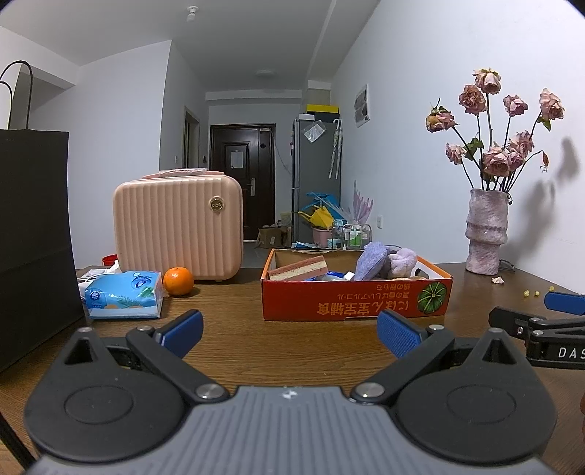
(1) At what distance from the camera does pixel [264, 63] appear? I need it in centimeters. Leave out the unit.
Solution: 309.6
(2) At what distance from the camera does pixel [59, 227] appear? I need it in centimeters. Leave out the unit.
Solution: 31.9
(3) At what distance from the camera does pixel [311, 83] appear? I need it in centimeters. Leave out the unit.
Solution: 344.4
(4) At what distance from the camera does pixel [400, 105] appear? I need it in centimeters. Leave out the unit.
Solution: 148.9
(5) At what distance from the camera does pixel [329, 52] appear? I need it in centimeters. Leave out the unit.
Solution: 251.2
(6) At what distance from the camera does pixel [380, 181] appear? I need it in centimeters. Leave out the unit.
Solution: 196.3
